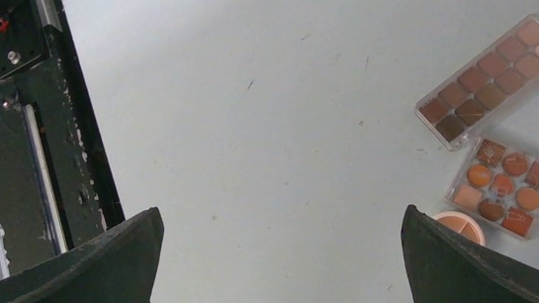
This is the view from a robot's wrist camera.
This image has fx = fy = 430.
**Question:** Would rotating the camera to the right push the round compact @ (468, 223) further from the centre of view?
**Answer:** No.

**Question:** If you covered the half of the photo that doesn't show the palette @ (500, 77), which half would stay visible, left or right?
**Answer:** Right.

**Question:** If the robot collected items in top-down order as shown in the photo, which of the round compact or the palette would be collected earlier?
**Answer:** The palette.

